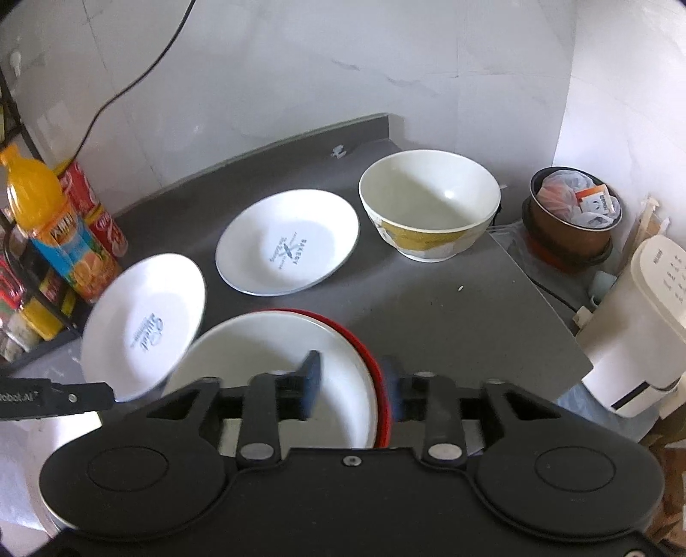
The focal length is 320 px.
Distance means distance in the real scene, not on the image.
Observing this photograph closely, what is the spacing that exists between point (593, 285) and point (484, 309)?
42.4cm

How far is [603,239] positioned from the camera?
1.599 feet

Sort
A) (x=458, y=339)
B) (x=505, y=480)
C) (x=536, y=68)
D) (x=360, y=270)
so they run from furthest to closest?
(x=536, y=68) → (x=360, y=270) → (x=458, y=339) → (x=505, y=480)

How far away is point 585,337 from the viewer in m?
0.423

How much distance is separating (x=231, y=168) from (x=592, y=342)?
2.121ft

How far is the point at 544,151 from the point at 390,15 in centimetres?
57.2

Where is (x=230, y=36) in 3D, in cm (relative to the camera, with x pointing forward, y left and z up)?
(31.6, 16.5, 33.7)

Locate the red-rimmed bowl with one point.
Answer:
[274,364]

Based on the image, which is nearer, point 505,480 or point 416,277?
point 505,480

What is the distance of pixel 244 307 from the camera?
0.343 metres

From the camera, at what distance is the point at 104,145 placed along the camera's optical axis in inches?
13.61

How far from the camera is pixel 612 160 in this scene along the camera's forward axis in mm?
519

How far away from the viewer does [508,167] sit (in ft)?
2.276

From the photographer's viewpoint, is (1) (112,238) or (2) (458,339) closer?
(2) (458,339)

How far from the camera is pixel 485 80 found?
493 mm

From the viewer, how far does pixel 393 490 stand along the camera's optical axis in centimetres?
4.6

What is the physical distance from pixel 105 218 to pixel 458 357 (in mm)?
524

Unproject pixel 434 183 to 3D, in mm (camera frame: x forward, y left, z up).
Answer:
(359, -99, 119)

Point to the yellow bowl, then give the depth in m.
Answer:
(428, 205), 0.372 m
